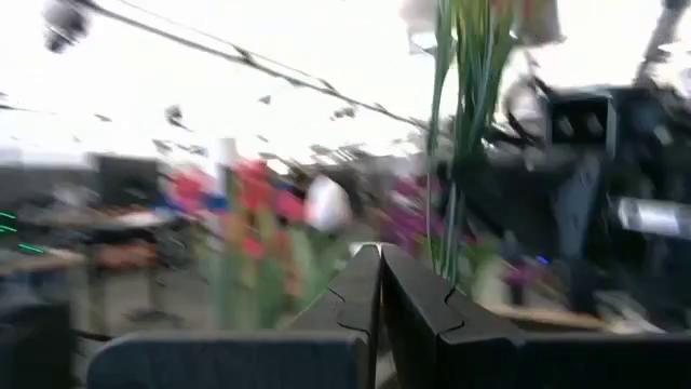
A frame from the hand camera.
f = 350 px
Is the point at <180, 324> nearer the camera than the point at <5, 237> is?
Nope.
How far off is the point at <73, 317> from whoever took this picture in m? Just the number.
2.01
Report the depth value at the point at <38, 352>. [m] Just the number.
1.66
